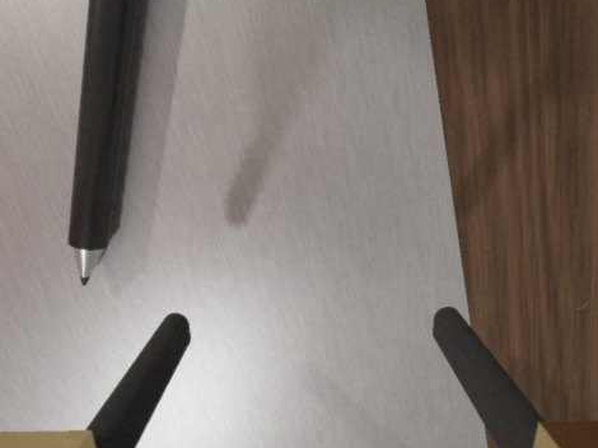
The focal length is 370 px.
**Which lies at a shorter distance from the camera: the marker @ (103,91) or pixel (1,162)?**
The marker @ (103,91).

**Work out whether pixel (256,119) or pixel (377,364) is the more distant one.**
Pixel (377,364).

**Between the marker @ (103,91) and pixel (286,94), what's the distance?**
6 centimeters.

**Measure how far pixel (453,219) and pixel (256,119) are from each other.**
9 centimeters.

**Tell me how far into the scene pixel (286,94) sits, measured from the camera.**
14 centimeters.

